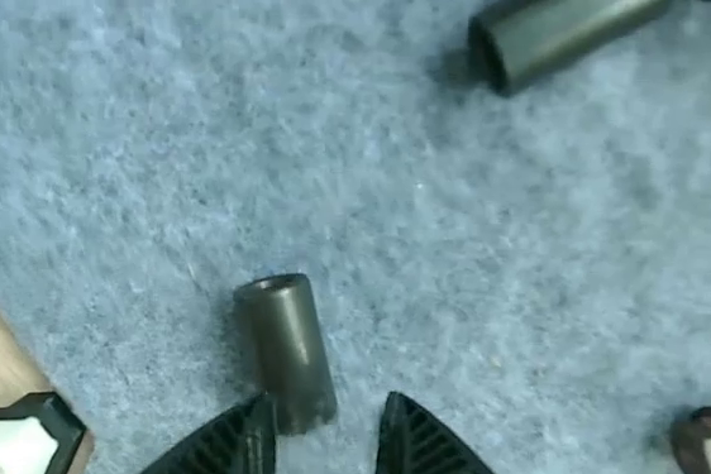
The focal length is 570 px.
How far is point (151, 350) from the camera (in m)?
0.142
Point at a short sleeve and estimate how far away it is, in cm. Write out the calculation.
Pixel: (287, 343)
Endpoints: (269, 278), (304, 431)
Span in the image = √((304 - 269)² + (431 - 278)²) = 157 px
Real span ≈ 3.6 cm
Depth = focal length · real span / span in the image = 570 · 3.6 / 157 = 13.1 cm
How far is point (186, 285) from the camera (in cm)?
13.7
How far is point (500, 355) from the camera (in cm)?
13.9
